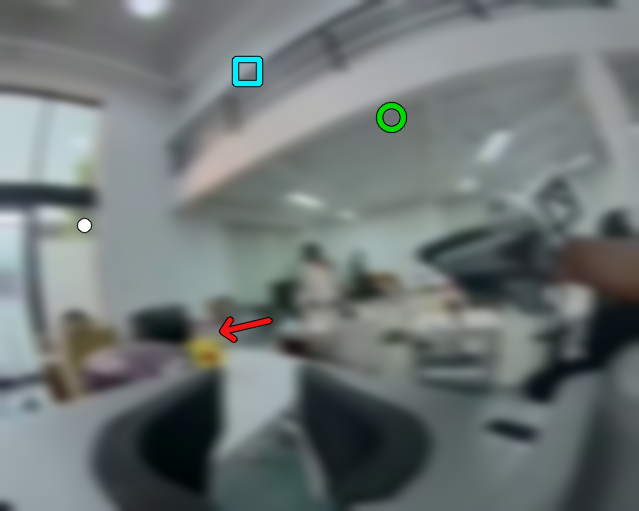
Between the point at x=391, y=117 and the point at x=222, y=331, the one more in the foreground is the point at x=391, y=117.
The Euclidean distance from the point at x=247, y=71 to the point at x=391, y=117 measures 2.12 m.
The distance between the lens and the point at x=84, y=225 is 2.09 m.
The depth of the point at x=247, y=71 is 2.62 m.
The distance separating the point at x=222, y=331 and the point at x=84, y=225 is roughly 2.69 m.
